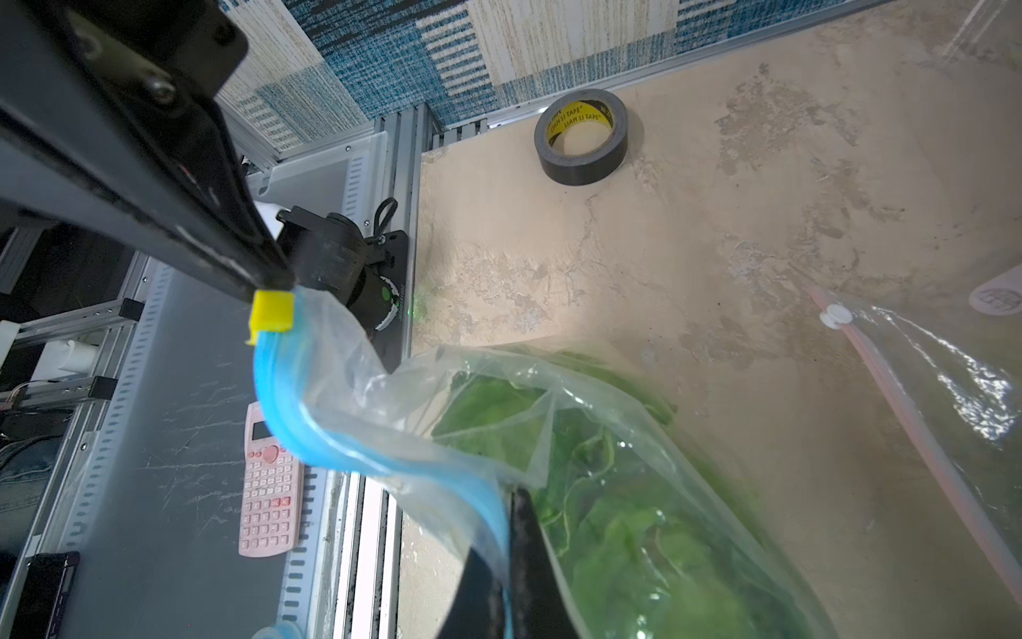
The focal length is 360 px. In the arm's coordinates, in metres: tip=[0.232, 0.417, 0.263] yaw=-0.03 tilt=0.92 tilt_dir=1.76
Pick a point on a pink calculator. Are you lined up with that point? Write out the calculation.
Pink calculator: pixel (271, 498)
Where the gripper would land if lowered straight down: (585, 501)
Gap right in the image ~ -0.335 m
Gap up in the image ~ -0.001 m
Image right, in the arm's axes = (cos(yaw), sin(yaw)) = (cos(-0.03), sin(-0.03)) = (1.000, -0.030)
Image up, in the arm's axes = (-sin(yaw), cos(yaw)) = (0.030, 1.000)
Move = gap right * image right + gap up * image up = -0.335 * (1.000, -0.030) + (-0.001) * (0.030, 1.000) = (-0.335, 0.009) m
New position = tip + move = (0.232, 0.417) + (-0.335, 0.009) = (-0.103, 0.426) m
Length of the move = sqrt((-0.335)**2 + 0.009**2) = 0.335 m
Lined up (within 0.02 m)? 0.335 >= 0.02, so no
